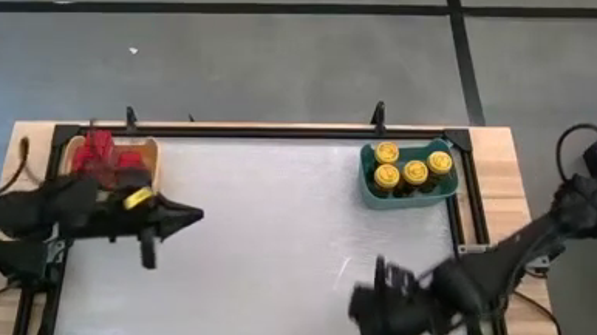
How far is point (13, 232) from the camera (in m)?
0.719
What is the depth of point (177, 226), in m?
0.763
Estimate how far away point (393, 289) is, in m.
0.801
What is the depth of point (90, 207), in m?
0.662
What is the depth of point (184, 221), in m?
0.763
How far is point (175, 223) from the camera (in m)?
0.760
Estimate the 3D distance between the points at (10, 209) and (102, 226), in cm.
13.4
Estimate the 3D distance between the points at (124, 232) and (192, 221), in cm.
10.5
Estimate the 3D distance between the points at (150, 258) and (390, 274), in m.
0.381
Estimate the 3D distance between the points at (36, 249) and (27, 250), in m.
0.020
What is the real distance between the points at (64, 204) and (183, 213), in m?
0.182
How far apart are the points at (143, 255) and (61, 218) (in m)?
0.123
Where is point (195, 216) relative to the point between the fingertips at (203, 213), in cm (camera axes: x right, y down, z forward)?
-1.1, 0.5, -1.0
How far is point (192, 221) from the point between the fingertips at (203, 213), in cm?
2.1
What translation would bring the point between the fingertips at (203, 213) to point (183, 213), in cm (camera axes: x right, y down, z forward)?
-2.9, 0.0, -2.2
